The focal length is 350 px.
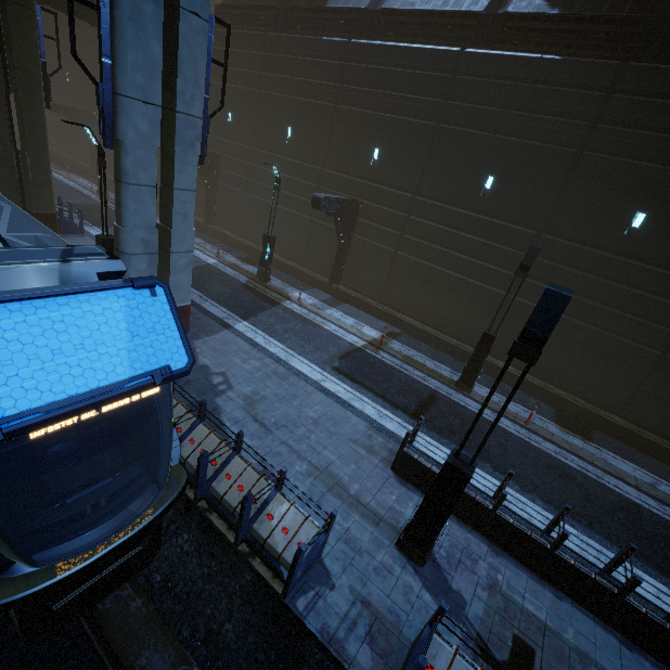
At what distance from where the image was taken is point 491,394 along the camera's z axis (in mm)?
5465

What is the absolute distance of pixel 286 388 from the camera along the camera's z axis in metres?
10.8

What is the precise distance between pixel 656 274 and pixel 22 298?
17929 mm

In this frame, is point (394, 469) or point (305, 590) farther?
point (394, 469)

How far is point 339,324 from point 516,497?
9.46m

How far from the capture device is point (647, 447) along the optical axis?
43.0ft

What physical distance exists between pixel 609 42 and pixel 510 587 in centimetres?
1774

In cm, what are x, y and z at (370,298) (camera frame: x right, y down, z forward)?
(207, -213, 2030)

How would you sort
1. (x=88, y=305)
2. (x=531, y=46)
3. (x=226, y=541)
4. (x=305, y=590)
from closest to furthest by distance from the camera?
1. (x=88, y=305)
2. (x=305, y=590)
3. (x=226, y=541)
4. (x=531, y=46)

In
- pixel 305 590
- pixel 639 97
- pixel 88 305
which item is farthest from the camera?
pixel 639 97

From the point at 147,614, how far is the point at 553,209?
58.5 feet

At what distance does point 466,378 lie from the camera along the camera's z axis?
1314 cm

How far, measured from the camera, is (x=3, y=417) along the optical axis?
3.09m

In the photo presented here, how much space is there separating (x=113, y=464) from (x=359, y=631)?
15.8ft

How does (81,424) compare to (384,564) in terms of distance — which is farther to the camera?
(384,564)

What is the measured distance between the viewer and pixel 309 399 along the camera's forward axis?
1055 cm

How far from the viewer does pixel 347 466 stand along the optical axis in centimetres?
858

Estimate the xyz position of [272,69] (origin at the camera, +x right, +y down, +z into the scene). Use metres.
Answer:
(-3.65, -15.55, 20.37)

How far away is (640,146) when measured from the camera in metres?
12.4

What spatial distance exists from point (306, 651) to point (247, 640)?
102cm

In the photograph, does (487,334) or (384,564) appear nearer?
(384,564)

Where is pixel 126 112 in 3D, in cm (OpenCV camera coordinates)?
(-469, -501, 779)

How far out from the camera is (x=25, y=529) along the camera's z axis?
12.9 feet
